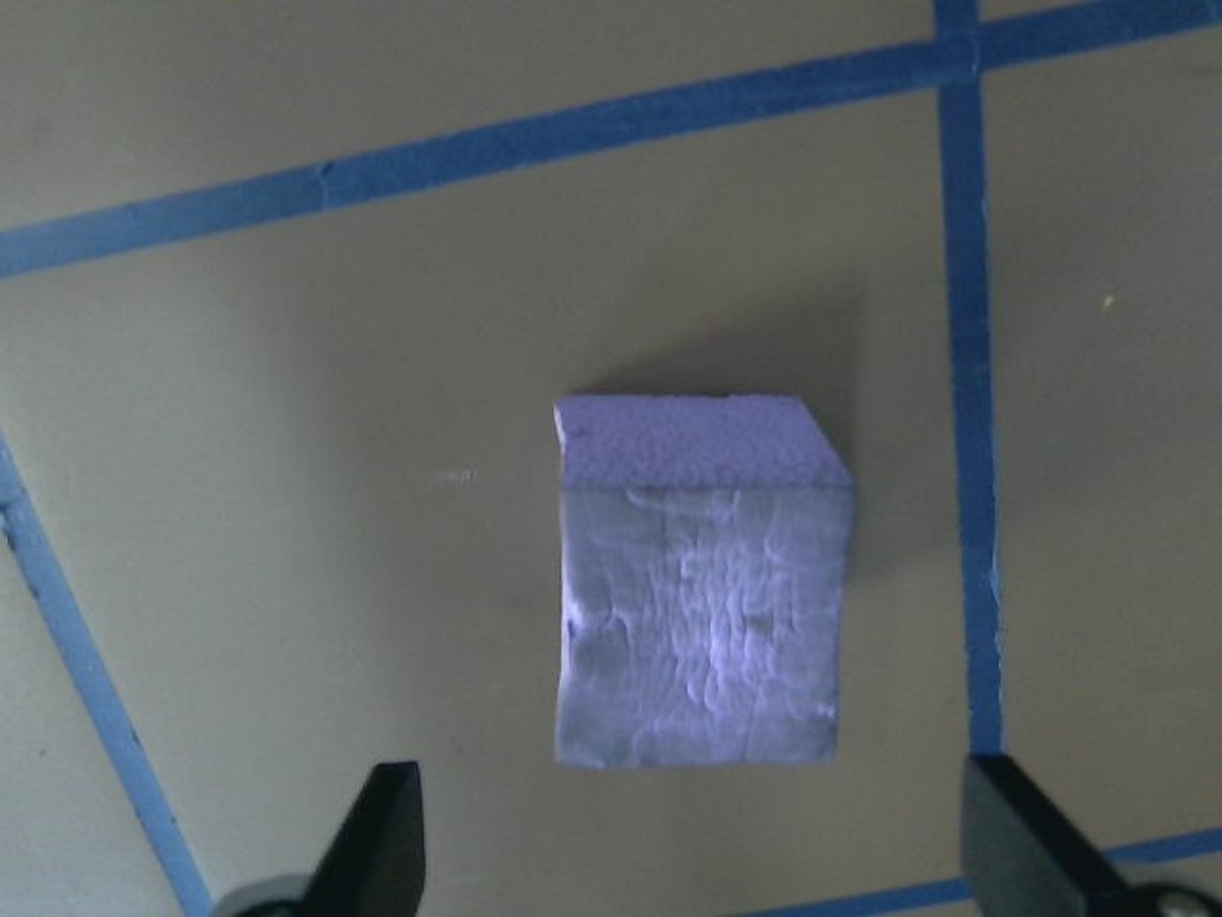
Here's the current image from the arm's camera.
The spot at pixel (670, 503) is 5.9 centimetres above the table.
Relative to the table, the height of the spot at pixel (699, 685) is 6.0 centimetres.
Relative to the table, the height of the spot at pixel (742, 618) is 5.9 centimetres.
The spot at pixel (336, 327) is 0.0 centimetres above the table.
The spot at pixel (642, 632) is 5.9 centimetres above the table.
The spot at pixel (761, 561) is 5.9 centimetres above the table.
